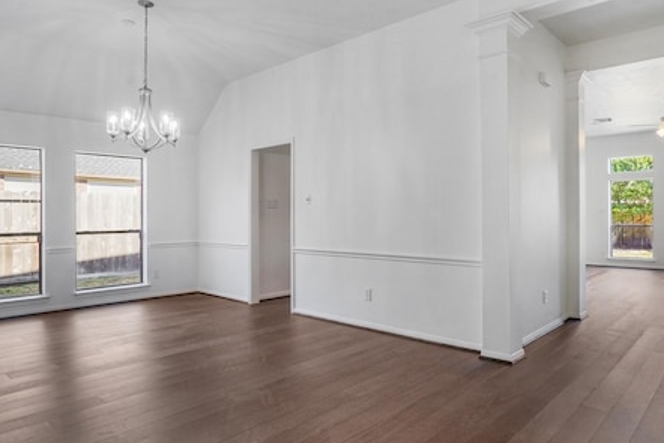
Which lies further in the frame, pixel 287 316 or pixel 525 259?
pixel 287 316

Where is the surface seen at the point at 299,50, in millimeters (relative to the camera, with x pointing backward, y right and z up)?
(-5409, -349, 1966)

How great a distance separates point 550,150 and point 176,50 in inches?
171

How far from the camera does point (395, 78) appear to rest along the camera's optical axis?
4.56 meters

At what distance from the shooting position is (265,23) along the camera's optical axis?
4711 millimetres

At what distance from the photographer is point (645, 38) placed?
4423 mm

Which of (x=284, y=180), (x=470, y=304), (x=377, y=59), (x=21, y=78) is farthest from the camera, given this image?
(x=284, y=180)

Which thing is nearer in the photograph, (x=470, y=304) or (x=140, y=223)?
(x=470, y=304)

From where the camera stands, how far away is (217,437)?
2.47 metres

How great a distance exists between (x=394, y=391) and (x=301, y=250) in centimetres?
282

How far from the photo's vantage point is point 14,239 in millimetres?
6060

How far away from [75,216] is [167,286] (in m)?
1.60

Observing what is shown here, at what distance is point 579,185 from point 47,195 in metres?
6.57

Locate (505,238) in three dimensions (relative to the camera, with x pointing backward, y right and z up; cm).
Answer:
(-364, 144, -14)

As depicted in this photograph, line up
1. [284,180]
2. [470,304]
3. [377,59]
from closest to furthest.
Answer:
[470,304] < [377,59] < [284,180]

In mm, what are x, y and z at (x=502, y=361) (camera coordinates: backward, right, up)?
(-3586, 1418, -1159)

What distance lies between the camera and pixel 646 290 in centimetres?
677

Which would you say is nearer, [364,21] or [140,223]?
[364,21]

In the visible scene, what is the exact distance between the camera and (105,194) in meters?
6.83

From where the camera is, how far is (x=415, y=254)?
4.36 metres

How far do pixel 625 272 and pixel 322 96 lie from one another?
773cm

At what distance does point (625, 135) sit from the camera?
10065mm

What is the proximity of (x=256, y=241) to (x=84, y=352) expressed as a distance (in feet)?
8.96
